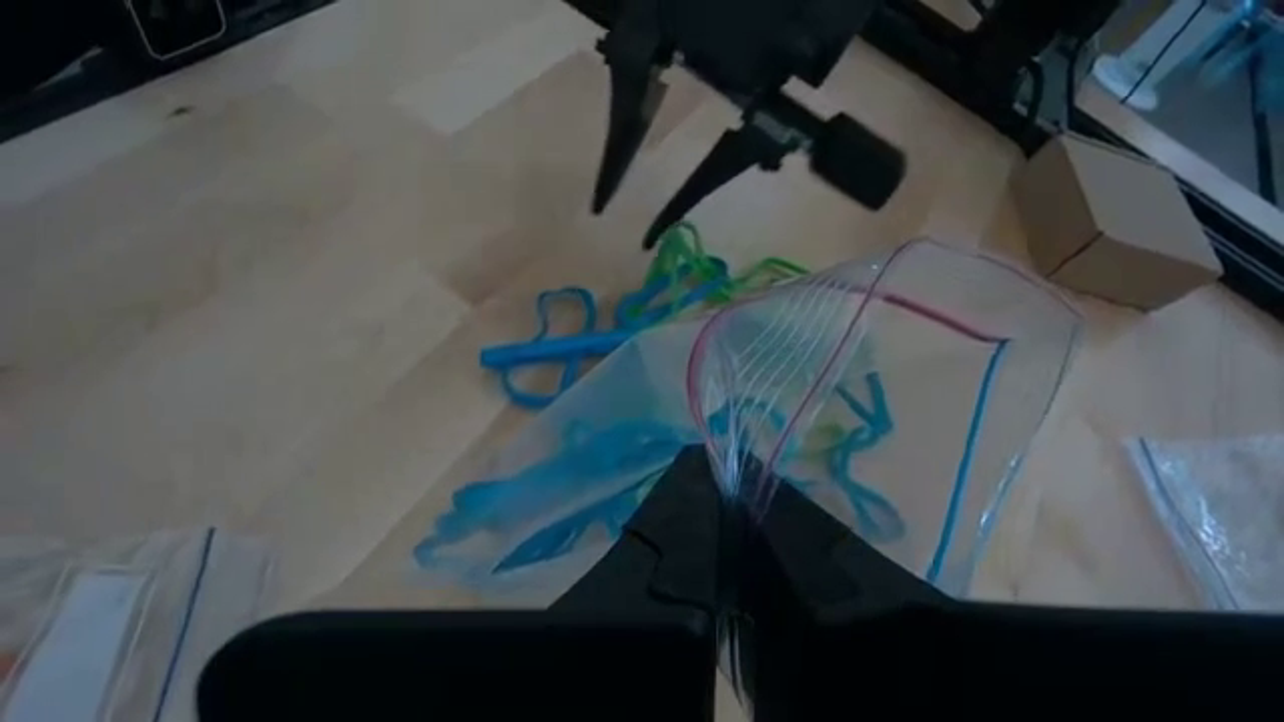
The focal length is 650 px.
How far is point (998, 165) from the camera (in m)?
0.526
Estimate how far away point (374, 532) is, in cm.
25.1
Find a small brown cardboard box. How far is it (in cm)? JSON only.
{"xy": [1116, 239], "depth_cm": 42.5}
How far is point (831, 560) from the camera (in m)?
0.066
